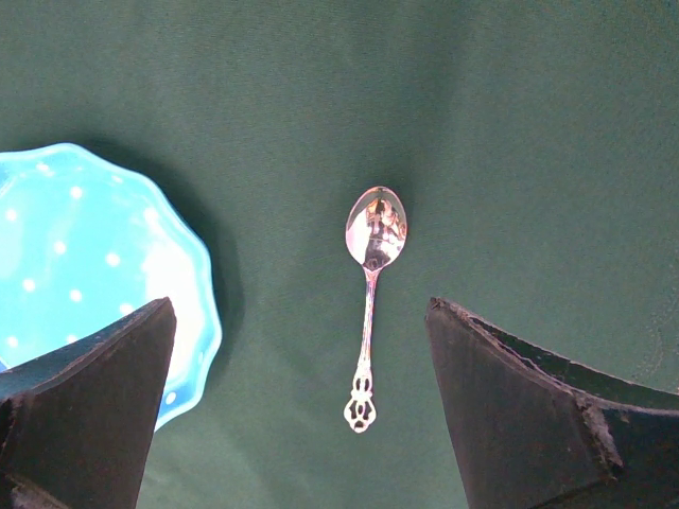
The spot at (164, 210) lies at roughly 255 millimetres from the camera.
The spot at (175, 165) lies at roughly 271 millimetres from the camera.
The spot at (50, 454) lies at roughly 73 millimetres from the camera.
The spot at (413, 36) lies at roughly 252 millimetres from the camera.
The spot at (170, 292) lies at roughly 283 millimetres from the camera.
